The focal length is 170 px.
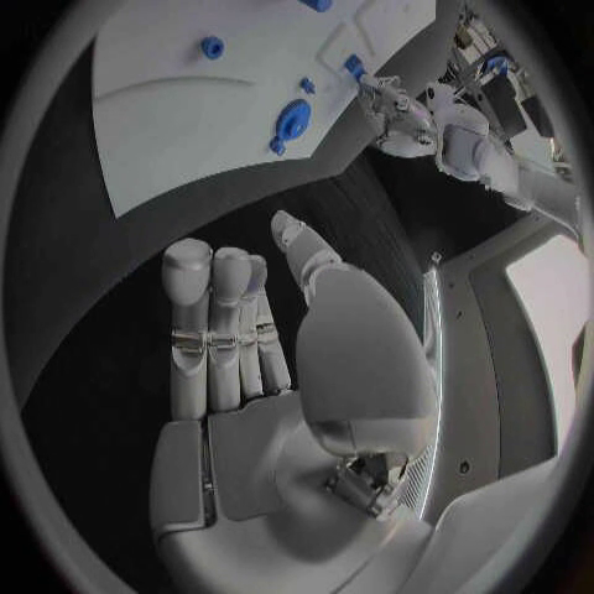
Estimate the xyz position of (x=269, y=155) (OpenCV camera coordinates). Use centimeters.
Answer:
(-3.9, -19.1, 24.4)

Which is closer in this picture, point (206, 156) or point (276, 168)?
point (206, 156)

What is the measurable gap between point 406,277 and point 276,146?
1.905 m

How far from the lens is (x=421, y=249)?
2015 millimetres

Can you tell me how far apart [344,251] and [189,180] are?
1.021m

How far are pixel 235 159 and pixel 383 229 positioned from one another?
175.6cm

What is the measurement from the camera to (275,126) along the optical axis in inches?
7.58

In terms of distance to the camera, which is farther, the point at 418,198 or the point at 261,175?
the point at 418,198

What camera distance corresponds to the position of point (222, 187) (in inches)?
9.22

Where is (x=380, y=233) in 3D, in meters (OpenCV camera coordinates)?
(0.883, -0.502, 1.482)

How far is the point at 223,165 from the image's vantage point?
0.623 feet

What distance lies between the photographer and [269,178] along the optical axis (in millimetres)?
325

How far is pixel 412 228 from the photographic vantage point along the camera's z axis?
1998 millimetres

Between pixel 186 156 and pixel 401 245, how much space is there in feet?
7.423

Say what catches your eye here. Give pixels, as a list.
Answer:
- board [187, 111]

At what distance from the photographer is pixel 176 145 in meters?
0.114

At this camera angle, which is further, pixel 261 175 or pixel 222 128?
pixel 261 175

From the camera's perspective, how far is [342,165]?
1.929 ft
